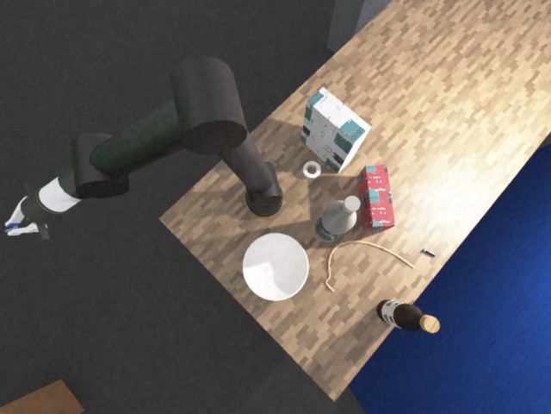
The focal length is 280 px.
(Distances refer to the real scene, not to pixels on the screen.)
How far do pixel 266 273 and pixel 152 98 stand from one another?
152.8cm

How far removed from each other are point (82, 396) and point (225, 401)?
28.06 inches

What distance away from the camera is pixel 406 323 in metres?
0.614

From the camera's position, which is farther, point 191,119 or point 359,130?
point 359,130

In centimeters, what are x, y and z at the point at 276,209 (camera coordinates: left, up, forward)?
(-0.4, -0.6, 81.3)

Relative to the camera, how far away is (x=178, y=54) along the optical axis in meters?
1.869

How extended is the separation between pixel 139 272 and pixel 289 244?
1.099m

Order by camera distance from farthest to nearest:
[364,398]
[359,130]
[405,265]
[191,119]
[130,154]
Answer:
[364,398] > [405,265] > [359,130] > [130,154] > [191,119]

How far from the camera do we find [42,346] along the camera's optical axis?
144.0cm

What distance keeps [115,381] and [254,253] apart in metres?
1.205

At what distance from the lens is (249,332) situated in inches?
56.82

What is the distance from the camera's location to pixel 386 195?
757 millimetres

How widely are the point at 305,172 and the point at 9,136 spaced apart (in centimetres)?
198.2

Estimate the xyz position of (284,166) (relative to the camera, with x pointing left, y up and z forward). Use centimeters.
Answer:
(-2.8, 12.6, 88.1)

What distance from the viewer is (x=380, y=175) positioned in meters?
0.771

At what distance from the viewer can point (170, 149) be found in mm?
408

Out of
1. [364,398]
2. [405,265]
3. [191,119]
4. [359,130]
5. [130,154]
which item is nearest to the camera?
[191,119]

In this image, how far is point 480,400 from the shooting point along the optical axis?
0.724 metres

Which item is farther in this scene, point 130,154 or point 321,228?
point 321,228

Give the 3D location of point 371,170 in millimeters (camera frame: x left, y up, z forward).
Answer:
(-266, 101, 775)

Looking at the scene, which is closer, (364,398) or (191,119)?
(191,119)

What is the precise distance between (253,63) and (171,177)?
3.018 ft

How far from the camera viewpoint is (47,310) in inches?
58.36
